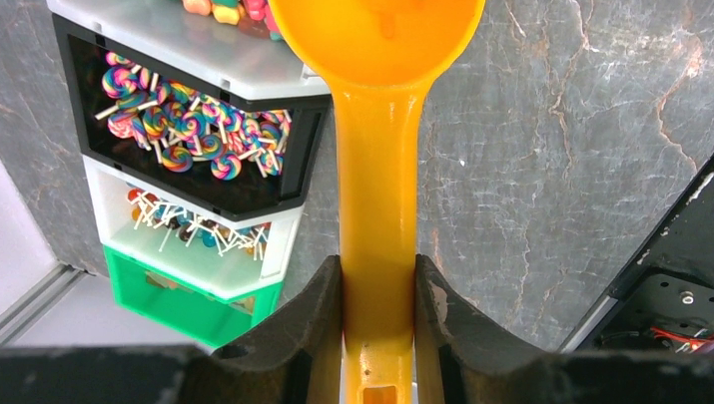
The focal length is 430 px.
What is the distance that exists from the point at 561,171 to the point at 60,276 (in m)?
0.77

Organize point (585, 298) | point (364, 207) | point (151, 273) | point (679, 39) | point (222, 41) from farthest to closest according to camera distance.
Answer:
point (151, 273)
point (585, 298)
point (222, 41)
point (679, 39)
point (364, 207)

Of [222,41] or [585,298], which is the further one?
[585,298]

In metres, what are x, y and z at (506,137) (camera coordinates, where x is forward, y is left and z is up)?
(0.321, -0.114, 0.049)

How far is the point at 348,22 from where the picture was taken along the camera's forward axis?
121 millimetres

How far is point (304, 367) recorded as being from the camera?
2.45 inches

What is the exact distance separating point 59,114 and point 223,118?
0.742 feet

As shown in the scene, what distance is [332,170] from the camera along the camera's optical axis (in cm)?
39.7

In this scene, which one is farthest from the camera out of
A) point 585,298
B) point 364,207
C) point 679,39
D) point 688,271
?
point 585,298

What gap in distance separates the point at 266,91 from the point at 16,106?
370 millimetres

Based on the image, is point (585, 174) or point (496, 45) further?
point (585, 174)

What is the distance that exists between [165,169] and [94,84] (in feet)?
0.26

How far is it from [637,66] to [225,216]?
31.9 centimetres

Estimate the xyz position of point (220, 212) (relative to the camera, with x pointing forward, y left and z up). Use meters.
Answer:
(0.361, 0.111, -0.009)

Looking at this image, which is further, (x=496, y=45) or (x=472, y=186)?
(x=472, y=186)

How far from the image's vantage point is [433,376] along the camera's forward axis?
76 mm

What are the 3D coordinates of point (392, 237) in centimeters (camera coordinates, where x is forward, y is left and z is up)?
(12.2, -1.0, -1.0)

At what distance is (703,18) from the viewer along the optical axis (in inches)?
9.24

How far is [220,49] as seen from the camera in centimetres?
29.3

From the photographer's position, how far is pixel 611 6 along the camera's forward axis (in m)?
0.25

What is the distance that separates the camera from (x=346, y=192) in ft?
0.40

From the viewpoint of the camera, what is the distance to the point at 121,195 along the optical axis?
0.43m

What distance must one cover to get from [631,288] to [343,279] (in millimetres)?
352
